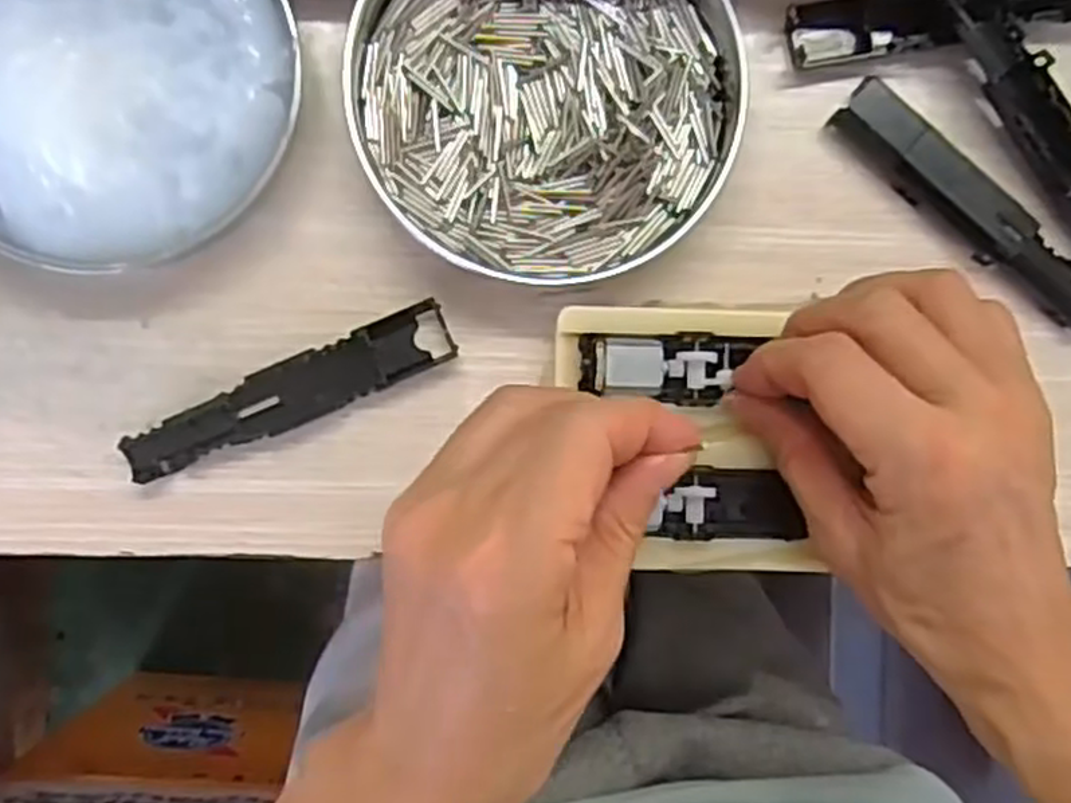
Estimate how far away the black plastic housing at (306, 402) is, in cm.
32.7
